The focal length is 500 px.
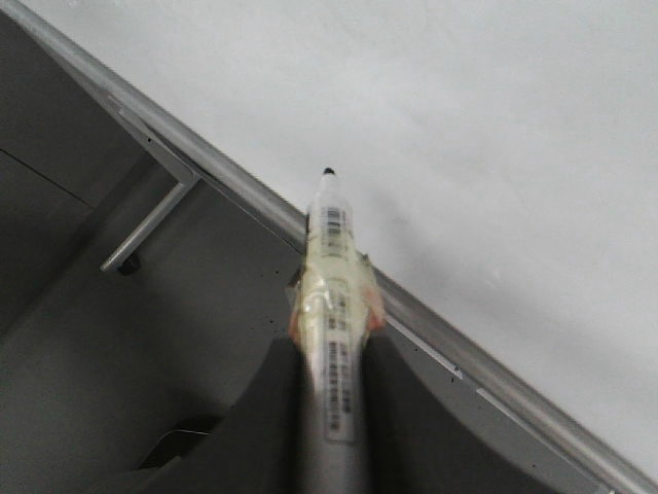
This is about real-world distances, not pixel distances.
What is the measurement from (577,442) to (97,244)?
1.278 metres

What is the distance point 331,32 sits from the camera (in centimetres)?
22.6

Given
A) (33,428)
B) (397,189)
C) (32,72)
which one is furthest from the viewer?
(33,428)

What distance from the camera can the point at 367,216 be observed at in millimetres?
266

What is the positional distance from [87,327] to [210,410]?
38.4 cm

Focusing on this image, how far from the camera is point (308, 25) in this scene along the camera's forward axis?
0.232 metres

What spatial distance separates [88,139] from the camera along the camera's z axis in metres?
1.090

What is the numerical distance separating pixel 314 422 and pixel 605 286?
0.155 meters

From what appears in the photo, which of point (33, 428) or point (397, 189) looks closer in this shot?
point (397, 189)

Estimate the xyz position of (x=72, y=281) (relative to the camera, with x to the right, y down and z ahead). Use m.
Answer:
(-0.663, 0.115, 1.290)

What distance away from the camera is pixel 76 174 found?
3.694 ft

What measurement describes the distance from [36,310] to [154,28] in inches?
47.25

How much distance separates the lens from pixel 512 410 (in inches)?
10.21

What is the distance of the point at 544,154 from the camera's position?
190mm

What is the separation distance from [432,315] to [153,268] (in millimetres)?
1118

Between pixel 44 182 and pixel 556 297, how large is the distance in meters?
1.118

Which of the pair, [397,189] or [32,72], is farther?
[32,72]

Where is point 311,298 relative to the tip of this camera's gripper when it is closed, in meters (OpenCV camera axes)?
(-0.006, -0.017, 0.004)

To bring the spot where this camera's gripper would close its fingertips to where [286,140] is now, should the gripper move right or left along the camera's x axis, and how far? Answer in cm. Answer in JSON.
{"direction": "left", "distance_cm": 2.7}

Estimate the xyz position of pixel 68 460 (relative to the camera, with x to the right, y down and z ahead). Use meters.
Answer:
(-0.602, 0.508, 1.153)

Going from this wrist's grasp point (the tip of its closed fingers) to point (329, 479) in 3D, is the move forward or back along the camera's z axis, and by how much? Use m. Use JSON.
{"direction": "back", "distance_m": 0.034}

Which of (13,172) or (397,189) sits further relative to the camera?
(13,172)

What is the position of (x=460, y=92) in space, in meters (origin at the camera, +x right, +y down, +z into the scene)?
(0.050, -0.057, 0.200)

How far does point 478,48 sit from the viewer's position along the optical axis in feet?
0.616

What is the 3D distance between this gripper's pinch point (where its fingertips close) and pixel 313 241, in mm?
38

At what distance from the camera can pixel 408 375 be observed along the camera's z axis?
9.3 centimetres

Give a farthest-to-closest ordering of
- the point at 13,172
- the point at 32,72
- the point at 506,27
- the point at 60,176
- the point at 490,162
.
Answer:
the point at 60,176
the point at 13,172
the point at 32,72
the point at 490,162
the point at 506,27
